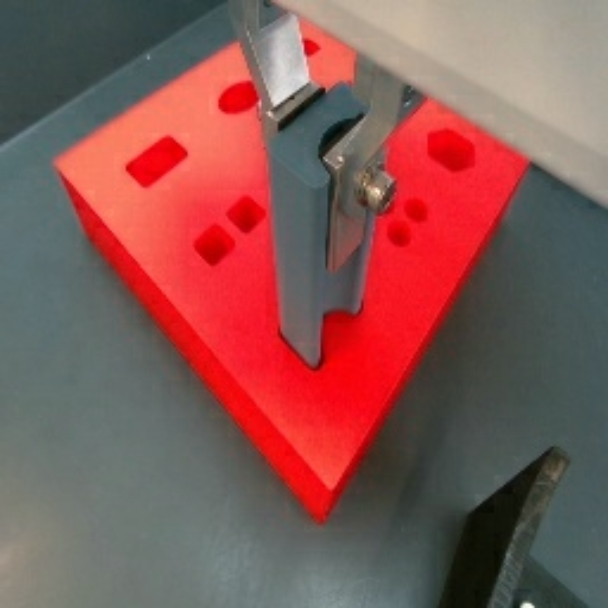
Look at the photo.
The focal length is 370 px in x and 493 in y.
**Question:** Looking at this photo, what's the depth of the surface at (478, 32)?
A) 0.062 m B) 0.033 m
**Answer:** A

**Question:** Report the point-to-point distance between the surface at (397, 222) and the surface at (478, 32).
A) 0.262 m B) 0.097 m C) 0.160 m D) 0.431 m
**Answer:** C

**Question:** The surface at (165, 41) to the surface at (67, 511), how far?
A) 0.369 m B) 0.784 m C) 0.174 m D) 0.082 m
**Answer:** A

**Question:** How far from the camera would you say the surface at (407, 317) is?
A) 0.405 m B) 0.088 m C) 0.189 m
**Answer:** C

**Question:** Pick the nearer of the surface at (134, 86) and the surface at (397, 222).
A) the surface at (397, 222) B) the surface at (134, 86)
**Answer:** A

**Question:** What's the depth of the surface at (67, 511) in this frame?
A) 0.326 m B) 0.990 m C) 0.568 m D) 0.187 m
**Answer:** D

**Question:** Is it more than 0.25 m from the camera to the surface at (165, 41)?
A) Yes B) No
**Answer:** A

**Question:** Give the depth of the surface at (293, 473) relative to the camera.
A) 0.178 m B) 0.377 m
**Answer:** A

